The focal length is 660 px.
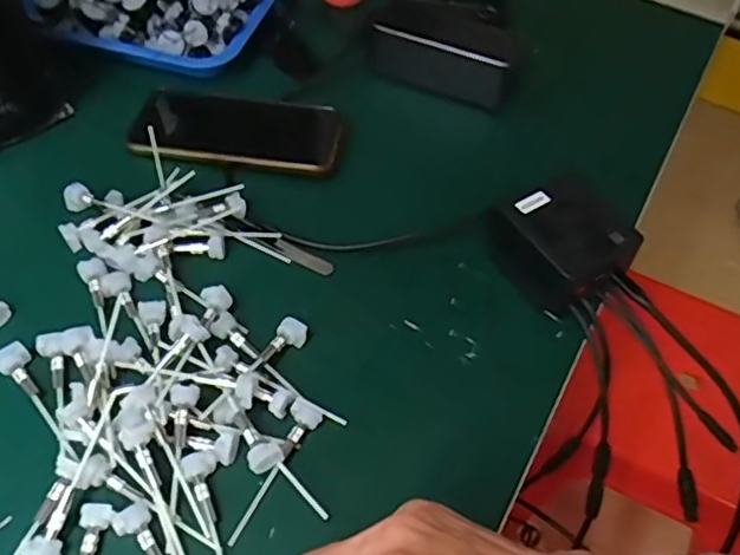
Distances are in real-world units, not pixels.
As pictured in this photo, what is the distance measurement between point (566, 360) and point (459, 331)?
74 millimetres

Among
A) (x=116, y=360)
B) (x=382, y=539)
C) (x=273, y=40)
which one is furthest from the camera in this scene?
(x=273, y=40)

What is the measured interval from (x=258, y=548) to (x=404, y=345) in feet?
0.515

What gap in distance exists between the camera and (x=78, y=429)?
35.6 cm

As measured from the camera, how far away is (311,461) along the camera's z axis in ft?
1.221

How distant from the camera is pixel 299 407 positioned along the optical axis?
0.387 meters

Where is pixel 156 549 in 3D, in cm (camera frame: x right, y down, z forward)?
(-10.9, 13.9, 33.4)

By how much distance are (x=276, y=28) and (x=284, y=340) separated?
34.3cm

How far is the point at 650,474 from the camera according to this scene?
699 millimetres

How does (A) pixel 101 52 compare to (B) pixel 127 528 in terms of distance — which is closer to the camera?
(B) pixel 127 528

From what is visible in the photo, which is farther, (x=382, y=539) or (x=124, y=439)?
(x=124, y=439)

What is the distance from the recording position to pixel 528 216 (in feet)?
1.478

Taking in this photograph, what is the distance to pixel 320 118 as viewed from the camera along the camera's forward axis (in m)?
0.564

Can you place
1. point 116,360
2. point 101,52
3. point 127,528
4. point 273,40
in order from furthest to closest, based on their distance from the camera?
point 273,40 > point 101,52 > point 116,360 > point 127,528

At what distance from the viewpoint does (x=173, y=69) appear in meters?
0.567

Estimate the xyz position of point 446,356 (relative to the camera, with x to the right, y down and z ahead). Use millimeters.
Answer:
(51, 52, 435)

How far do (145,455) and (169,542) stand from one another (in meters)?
0.047

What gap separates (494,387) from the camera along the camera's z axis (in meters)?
0.420

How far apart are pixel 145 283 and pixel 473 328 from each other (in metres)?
0.222

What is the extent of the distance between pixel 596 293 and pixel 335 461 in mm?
219

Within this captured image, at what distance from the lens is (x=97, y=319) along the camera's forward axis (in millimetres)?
416

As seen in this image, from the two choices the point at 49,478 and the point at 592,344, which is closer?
the point at 49,478

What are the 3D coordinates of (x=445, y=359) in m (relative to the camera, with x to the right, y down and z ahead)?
(0.050, 0.054, 0.434)
